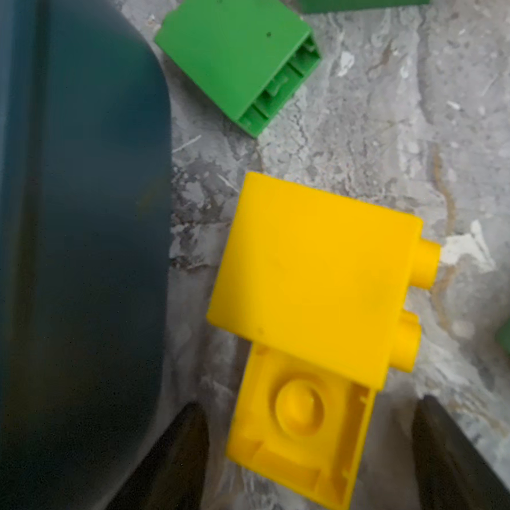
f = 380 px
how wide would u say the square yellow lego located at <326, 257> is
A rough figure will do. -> 38 mm or so.
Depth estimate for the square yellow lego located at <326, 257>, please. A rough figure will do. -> It's 77 mm away.
